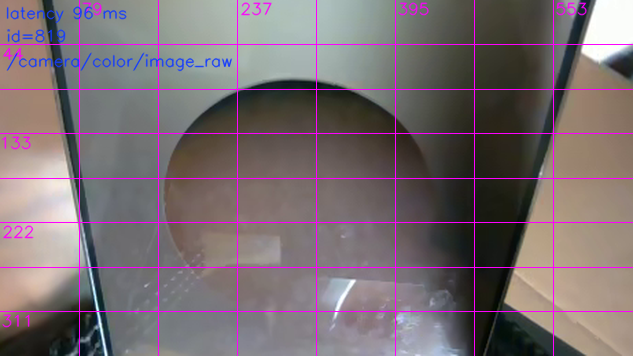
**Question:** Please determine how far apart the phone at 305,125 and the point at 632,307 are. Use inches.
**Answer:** 38.1

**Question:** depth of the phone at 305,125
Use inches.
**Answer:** 3.0

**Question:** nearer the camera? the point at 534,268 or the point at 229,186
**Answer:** point at 229,186

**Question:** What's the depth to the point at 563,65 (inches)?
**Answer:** 3.0

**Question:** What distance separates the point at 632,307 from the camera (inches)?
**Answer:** 32.5

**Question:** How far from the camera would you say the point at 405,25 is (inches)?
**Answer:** 2.8

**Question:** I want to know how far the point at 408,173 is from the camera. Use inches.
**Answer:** 3.2

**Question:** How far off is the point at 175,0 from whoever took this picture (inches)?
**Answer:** 2.7

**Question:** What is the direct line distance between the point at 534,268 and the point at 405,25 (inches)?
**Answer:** 35.8

